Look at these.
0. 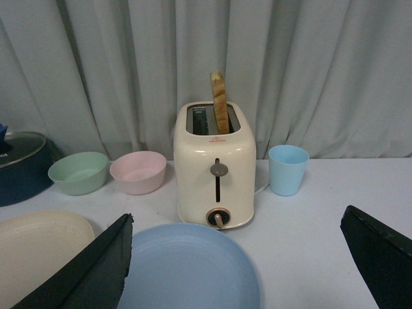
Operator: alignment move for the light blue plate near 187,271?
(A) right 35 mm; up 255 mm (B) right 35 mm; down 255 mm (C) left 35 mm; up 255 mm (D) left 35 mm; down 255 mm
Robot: (D)
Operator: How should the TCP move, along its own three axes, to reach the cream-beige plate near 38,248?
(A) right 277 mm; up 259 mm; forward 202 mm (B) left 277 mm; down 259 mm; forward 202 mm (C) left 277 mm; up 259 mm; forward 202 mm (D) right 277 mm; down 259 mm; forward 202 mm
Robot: (B)
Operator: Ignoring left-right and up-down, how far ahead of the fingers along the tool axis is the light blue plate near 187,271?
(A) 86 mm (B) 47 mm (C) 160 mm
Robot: (C)
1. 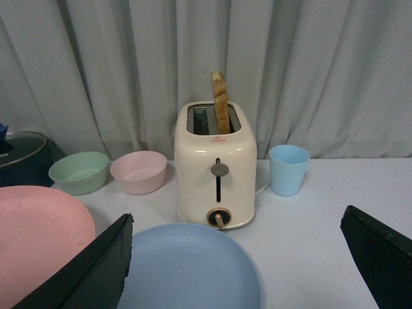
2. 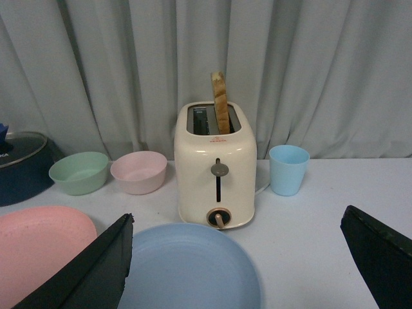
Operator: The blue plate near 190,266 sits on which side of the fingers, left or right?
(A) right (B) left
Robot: (B)
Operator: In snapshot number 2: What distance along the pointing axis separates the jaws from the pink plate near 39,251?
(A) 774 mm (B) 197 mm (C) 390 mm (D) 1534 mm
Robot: (B)
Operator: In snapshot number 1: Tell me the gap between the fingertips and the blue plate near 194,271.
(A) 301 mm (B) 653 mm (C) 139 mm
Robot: (A)
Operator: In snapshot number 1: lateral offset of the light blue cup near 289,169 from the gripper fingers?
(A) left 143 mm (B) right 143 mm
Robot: (B)
